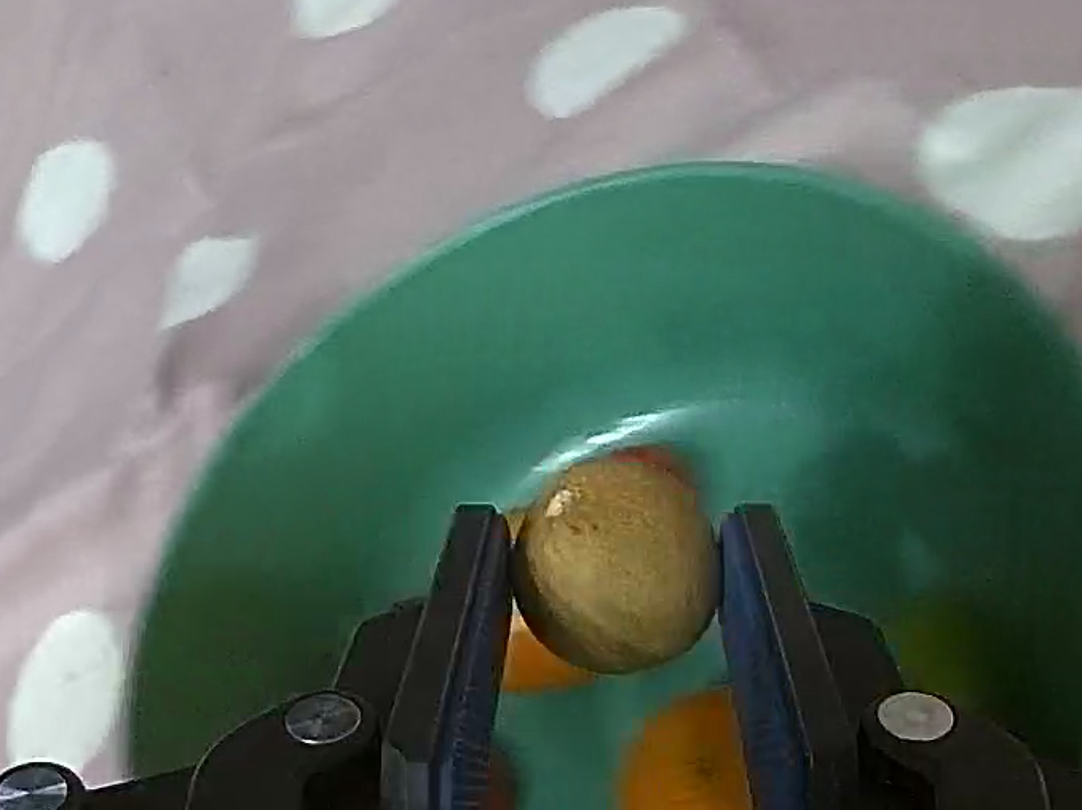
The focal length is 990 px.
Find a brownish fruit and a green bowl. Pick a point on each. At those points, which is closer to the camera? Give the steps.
Brownish fruit: pixel (615, 565), depth ≈ 10.7 cm
Green bowl: pixel (837, 356), depth ≈ 22.3 cm
Compare the depths: 10.7 < 22.3
Closer: brownish fruit
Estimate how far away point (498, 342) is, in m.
0.244
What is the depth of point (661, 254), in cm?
22.9
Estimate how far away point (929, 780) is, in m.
0.068
